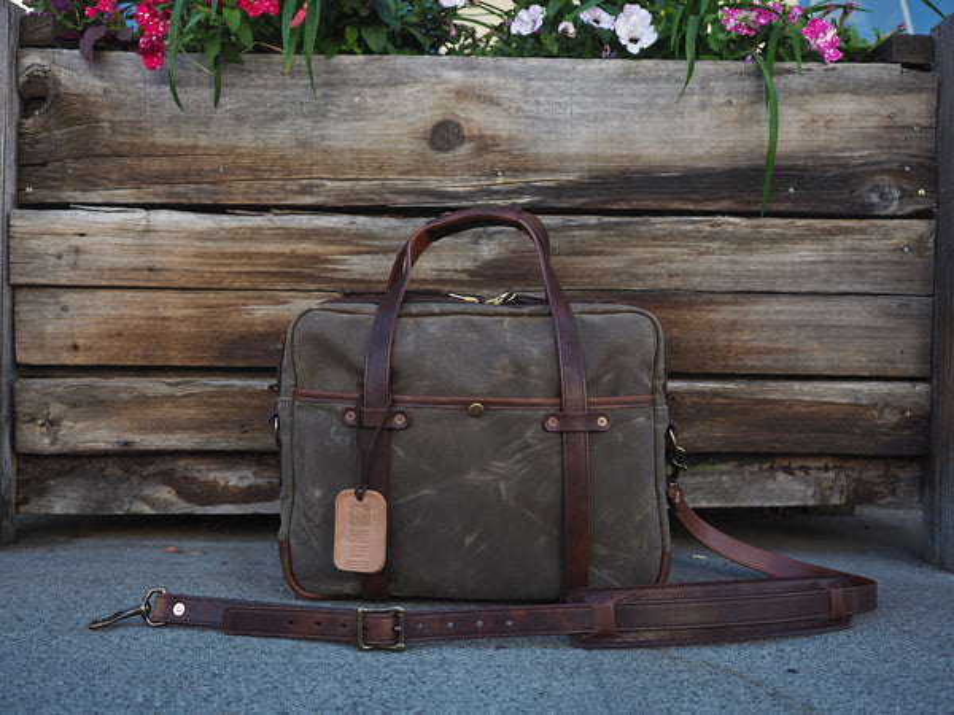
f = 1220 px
estimated depth of the dark brown leather handle at 563,359	1.24 meters
the leather hang tag at 360,531-to-point 934,262 depth gap	0.30 meters
lens-to-weathered wooden plank at 490,132 distance	1.50 meters
camera-to-point 404,342 distance	1.26 meters
est. distance the weathered wooden plank at 490,132 to the leather hang tag at 360,531	0.55 meters
point 498,175 depth (from camera)	1.51 meters
